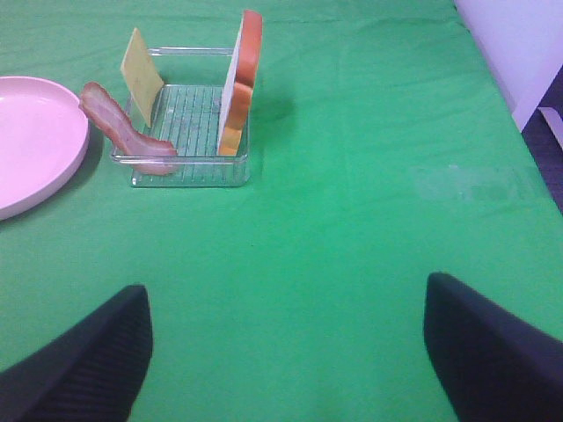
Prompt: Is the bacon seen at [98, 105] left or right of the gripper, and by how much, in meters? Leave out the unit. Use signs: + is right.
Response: -0.166

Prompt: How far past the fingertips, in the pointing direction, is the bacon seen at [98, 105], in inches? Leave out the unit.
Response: 12.7

